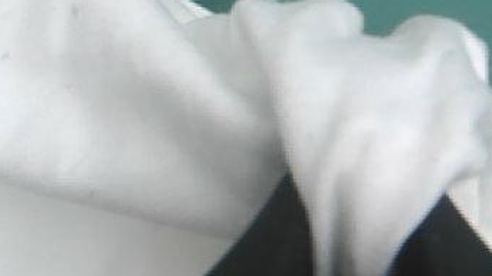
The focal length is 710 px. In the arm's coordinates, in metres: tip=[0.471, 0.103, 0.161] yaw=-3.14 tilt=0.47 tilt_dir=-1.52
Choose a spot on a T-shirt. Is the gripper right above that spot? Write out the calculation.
T-shirt: at (367, 131)
Going straight down, the gripper lands at: (359, 225)
Error right in the image ≈ 0.001 m
Error up in the image ≈ 0.017 m
Image right, in the arm's axes = (cos(yaw), sin(yaw)) = (cos(-3.14), sin(-3.14)) = (-1.000, -0.002)
Image up, in the arm's axes = (-sin(yaw), cos(yaw)) = (0.002, -1.000)
Move = error right * image right + error up * image up = 0.001 * (-1.000, -0.002) + 0.017 * (0.002, -1.000) = (-0.001, -0.017) m
Goal = tip + move = (0.471, 0.103) + (-0.001, -0.017) = (0.470, 0.086) m
Length of the move = sqrt((-0.001)^2 + (-0.017)^2) = 0.017 m
Lined up (within 0.02 m)? 0.017 < 0.02, so yes
